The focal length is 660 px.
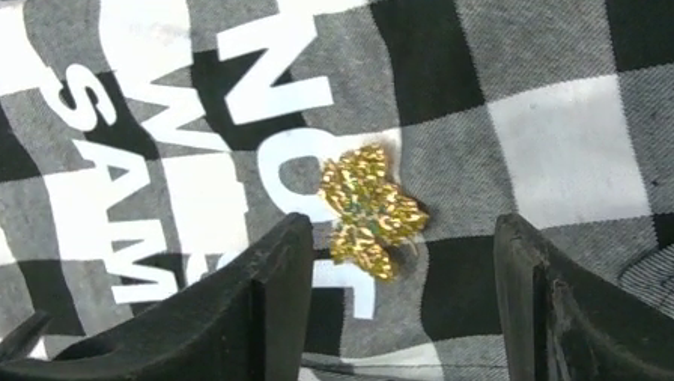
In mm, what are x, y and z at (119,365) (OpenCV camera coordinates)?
(-21, 17, 68)

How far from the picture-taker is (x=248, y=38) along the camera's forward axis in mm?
216

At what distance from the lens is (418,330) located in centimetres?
21.7

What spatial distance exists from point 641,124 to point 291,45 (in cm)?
10.9

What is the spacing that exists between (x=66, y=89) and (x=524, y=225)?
8.02 inches

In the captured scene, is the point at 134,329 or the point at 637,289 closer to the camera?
the point at 134,329

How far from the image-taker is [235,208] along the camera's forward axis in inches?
9.60

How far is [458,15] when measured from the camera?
17.6 cm

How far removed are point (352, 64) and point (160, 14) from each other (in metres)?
0.077

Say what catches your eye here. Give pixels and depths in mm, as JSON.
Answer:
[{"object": "brooch", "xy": [372, 211], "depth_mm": 211}]

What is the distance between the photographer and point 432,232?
0.203 metres

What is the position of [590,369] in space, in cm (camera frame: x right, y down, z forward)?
(2.8, 2.0, 7.0)

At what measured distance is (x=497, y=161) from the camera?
18.4 cm

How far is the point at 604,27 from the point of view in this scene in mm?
157

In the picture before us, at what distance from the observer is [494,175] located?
18.6 cm

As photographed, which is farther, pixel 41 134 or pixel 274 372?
pixel 41 134

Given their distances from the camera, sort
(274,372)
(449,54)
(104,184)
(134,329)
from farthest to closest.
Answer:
(104,184) → (449,54) → (274,372) → (134,329)

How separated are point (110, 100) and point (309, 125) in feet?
0.293
